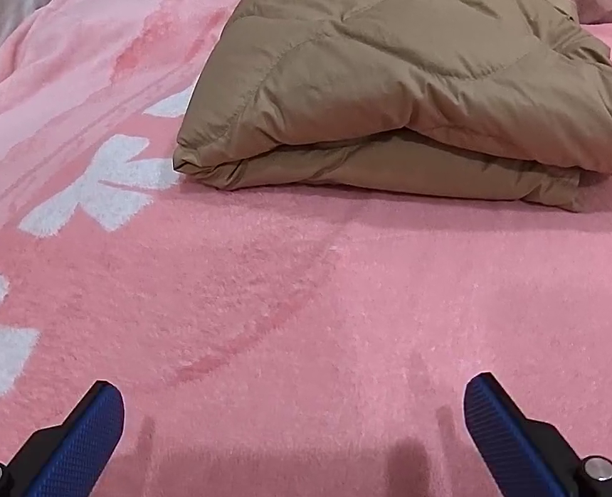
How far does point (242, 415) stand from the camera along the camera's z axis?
142 millimetres

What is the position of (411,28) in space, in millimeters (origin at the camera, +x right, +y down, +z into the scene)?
(51, -104, 184)

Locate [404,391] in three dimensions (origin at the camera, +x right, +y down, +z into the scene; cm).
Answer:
(3.5, 5.0, 14.5)

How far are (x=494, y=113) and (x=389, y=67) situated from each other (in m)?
0.05

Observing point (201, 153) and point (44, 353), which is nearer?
point (44, 353)

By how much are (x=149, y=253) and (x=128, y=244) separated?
16 mm

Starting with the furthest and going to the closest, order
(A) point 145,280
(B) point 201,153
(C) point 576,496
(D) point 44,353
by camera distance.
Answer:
(B) point 201,153 > (A) point 145,280 > (D) point 44,353 > (C) point 576,496

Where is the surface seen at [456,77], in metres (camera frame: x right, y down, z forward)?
(0.065, -0.074, 0.171)

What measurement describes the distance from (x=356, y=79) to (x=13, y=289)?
0.20 m

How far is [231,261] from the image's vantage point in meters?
0.20

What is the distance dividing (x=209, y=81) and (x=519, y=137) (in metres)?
0.16

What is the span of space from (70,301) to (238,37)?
0.17 meters

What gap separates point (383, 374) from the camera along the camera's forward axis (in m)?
0.15

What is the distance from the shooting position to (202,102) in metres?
0.22

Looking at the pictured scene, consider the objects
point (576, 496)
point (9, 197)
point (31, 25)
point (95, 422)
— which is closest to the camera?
point (576, 496)

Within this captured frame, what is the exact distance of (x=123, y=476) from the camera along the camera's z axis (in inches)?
4.89

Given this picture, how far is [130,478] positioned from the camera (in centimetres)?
12.4

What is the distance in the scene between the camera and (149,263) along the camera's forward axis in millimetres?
203

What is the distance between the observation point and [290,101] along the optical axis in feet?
0.64

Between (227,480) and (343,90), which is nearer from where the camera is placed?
(227,480)

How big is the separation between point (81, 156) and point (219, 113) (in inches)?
6.18

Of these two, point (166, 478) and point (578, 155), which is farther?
point (578, 155)

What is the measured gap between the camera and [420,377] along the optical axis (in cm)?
14.9
